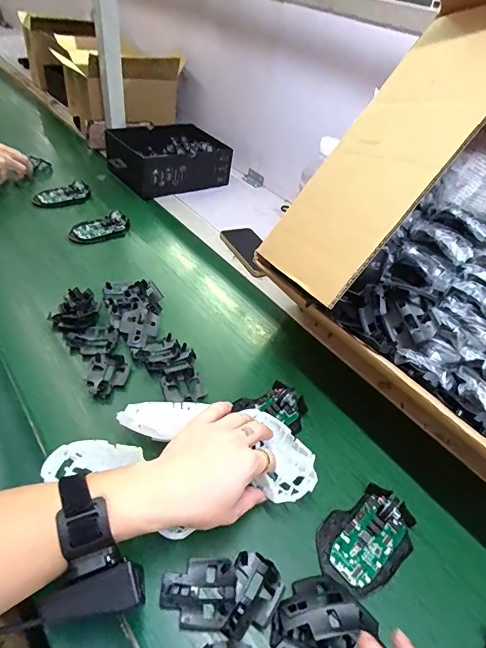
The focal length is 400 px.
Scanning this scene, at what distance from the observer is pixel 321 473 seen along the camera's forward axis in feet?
1.49

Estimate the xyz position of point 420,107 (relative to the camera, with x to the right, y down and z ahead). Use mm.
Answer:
(180, -220, 401)

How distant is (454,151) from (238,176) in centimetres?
70.8

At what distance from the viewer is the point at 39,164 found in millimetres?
865

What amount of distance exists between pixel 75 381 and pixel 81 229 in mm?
350

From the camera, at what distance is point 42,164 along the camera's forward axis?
34.49 inches

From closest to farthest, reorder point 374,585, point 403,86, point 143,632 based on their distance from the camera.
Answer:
point 143,632 → point 374,585 → point 403,86

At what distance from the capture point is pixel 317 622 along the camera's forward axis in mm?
329

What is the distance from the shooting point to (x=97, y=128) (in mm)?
930

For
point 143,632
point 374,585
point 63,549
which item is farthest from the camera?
point 374,585

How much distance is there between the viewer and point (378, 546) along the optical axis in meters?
0.40

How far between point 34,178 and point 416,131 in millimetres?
794

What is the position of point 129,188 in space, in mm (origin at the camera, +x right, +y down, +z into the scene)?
(-254, -303, 886)

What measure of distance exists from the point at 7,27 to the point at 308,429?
6.947 feet

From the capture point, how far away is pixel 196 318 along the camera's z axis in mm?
599

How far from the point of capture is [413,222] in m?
0.47

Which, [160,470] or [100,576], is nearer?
[100,576]

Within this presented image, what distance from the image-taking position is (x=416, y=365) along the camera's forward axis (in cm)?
42.4

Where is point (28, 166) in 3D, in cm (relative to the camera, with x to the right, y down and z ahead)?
(-44.6, -32.7, 82.2)

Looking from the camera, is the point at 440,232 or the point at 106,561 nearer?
the point at 106,561

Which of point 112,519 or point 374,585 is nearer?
point 112,519

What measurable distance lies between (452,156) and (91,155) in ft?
2.88

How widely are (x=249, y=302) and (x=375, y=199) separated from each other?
1.027ft
